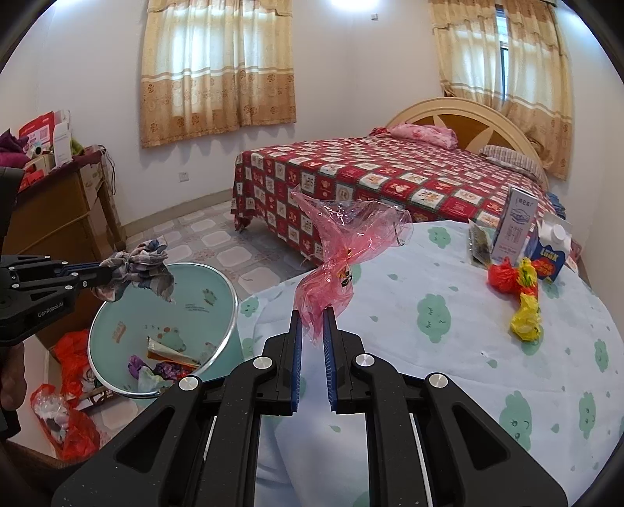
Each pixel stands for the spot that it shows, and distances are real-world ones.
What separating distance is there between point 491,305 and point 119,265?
1.405 ft

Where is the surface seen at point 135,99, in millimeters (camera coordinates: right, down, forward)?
(-1362, -1232, 1205)

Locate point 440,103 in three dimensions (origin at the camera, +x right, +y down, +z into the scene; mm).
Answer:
(1358, -1588, 1849)

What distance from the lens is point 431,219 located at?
584 mm

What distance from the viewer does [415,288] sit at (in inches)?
10.80

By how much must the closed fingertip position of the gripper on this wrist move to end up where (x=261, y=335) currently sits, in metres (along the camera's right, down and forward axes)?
(-0.049, 0.043, 0.101)

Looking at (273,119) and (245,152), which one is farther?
(273,119)

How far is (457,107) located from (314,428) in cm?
270.9

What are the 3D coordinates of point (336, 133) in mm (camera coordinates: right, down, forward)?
(338, -1526, 2699)

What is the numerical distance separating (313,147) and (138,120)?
4.752ft

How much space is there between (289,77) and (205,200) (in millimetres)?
1498

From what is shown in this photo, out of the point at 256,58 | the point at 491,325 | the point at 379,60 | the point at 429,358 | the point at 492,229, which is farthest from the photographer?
the point at 379,60

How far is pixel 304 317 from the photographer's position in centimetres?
11.8

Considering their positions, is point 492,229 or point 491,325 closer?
point 491,325

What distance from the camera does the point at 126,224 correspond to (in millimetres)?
1639

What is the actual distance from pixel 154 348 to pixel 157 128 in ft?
6.084

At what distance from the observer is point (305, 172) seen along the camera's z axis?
0.920m

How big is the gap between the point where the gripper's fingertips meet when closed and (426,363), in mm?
140

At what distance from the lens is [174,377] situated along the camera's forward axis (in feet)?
1.007

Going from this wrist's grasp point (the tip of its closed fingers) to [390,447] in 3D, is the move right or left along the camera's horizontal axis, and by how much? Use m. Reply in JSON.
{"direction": "right", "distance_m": 0.018}

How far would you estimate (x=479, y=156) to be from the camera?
1694mm

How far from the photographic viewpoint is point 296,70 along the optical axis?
1973 millimetres

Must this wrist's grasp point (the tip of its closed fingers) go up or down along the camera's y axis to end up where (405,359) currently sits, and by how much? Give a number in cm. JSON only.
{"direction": "down", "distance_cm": 5.9}

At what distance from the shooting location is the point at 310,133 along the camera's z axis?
2487mm

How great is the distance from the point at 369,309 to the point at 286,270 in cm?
107.6

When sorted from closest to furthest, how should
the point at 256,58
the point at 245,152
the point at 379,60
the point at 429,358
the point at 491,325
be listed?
the point at 429,358, the point at 491,325, the point at 245,152, the point at 256,58, the point at 379,60

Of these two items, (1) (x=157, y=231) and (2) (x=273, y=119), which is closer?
(1) (x=157, y=231)
